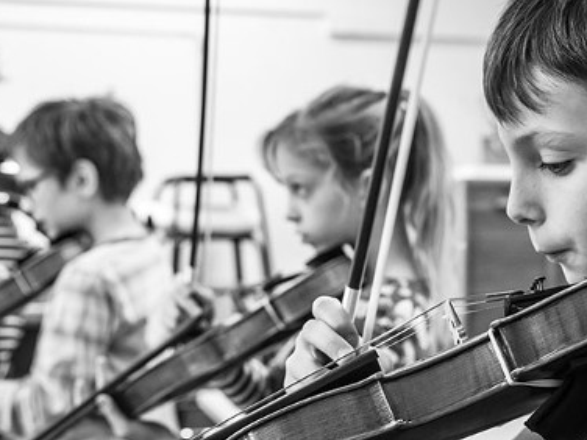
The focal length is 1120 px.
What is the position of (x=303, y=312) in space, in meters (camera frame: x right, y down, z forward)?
(0.01, 0.11, 1.37)

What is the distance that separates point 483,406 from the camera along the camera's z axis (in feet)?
2.47

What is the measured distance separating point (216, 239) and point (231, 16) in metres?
1.15

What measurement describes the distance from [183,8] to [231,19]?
252 millimetres

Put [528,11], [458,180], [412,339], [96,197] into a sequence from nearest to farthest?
[528,11]
[412,339]
[96,197]
[458,180]

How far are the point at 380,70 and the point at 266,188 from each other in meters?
0.83

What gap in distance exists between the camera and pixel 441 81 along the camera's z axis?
553 cm

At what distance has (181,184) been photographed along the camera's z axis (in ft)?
16.6

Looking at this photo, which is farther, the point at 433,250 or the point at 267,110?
the point at 267,110

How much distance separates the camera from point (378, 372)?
803 millimetres

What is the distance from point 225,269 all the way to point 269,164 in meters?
3.48

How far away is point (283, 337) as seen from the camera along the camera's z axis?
4.63ft

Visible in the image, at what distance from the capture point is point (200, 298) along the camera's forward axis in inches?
64.0

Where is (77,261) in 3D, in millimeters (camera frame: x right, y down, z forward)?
(-343, 66, 1797)

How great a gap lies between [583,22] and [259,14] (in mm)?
4715

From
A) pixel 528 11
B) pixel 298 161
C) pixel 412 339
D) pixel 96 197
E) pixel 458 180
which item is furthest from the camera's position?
pixel 458 180

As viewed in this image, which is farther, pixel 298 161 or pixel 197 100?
pixel 197 100

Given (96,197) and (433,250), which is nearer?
(433,250)

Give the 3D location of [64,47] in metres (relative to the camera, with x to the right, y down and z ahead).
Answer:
(-1.02, -0.77, 5.06)

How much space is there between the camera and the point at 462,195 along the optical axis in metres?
4.69

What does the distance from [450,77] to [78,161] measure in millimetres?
3815

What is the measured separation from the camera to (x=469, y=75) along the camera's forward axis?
5582mm

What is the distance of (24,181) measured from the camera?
2.01 metres
